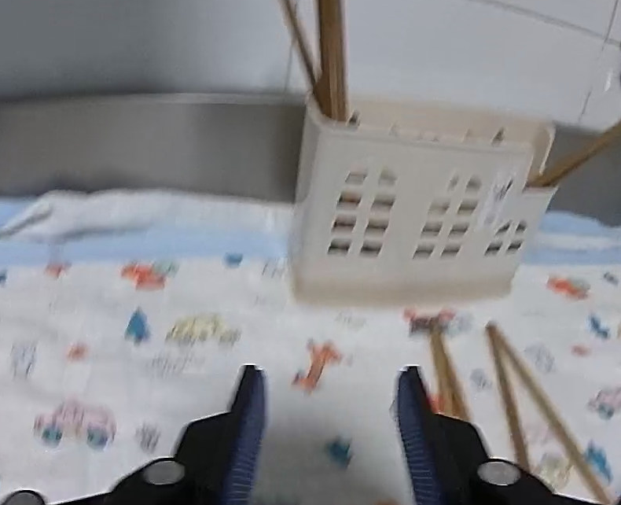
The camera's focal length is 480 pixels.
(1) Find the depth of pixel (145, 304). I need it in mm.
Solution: 335 mm
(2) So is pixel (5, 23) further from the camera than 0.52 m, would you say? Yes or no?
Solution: no
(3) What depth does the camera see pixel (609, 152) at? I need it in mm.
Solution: 477 mm
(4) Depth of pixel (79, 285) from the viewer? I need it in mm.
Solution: 340 mm
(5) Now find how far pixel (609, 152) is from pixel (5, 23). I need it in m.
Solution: 0.629 m
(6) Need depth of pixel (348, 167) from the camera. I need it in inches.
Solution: 11.5 in
